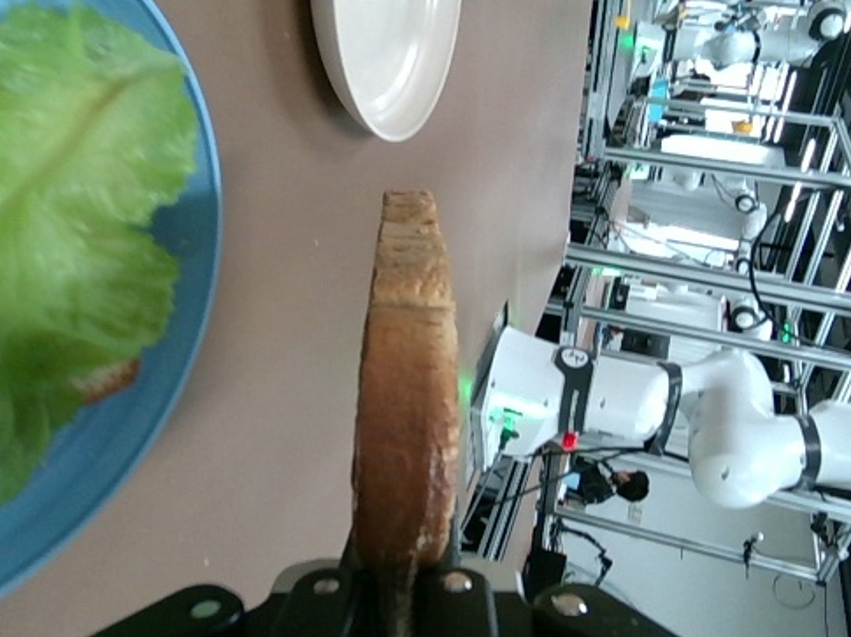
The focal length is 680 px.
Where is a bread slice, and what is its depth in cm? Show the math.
Location: (406, 430)
Endpoints: (361, 378), (457, 384)
Size in pixels = √((457 - 361)² + (384 - 378)²) = 96 px
True size ≈ 1.6 cm
Depth = focal length × true size / size in pixels = 680 × 1.6 / 96 = 11.3 cm
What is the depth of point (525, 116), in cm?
94.4
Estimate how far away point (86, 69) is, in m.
0.189
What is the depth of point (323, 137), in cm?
40.0
